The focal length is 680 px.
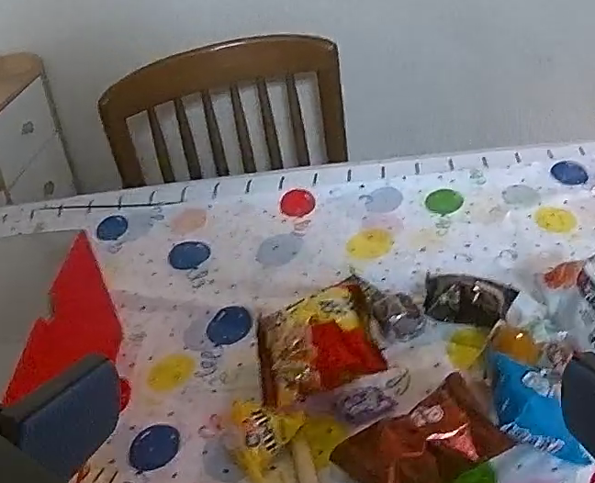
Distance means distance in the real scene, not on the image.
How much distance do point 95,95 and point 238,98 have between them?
35.9cm

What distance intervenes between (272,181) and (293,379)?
37.3 centimetres

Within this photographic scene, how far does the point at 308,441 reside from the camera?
44.9 cm

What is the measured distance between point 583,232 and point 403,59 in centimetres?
84.1

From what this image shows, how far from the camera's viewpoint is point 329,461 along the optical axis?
0.43 meters

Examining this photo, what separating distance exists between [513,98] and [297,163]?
0.48 m

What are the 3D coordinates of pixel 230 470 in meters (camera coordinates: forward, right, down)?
(0.438, -0.045, 0.152)

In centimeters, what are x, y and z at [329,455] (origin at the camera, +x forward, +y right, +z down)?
(43.6, 1.9, 14.1)

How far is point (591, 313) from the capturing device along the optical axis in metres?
0.45

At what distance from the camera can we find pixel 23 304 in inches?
22.42

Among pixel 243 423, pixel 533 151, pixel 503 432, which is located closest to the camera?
pixel 503 432

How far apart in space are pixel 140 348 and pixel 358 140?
3.188 ft

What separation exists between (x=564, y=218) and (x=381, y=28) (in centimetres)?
81.3

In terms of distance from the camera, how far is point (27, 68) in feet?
4.49

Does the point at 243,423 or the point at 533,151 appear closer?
the point at 243,423

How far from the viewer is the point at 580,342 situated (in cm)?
45.6

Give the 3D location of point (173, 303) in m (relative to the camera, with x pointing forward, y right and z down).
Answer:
(0.614, -0.113, 0.056)

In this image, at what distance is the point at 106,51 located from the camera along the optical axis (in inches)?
53.78

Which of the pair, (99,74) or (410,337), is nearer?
(410,337)

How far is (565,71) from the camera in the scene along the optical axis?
1350 mm

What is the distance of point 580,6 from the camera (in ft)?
4.18

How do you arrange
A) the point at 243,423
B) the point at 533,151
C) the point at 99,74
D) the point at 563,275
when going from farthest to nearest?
the point at 99,74, the point at 533,151, the point at 563,275, the point at 243,423

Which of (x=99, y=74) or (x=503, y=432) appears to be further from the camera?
(x=99, y=74)
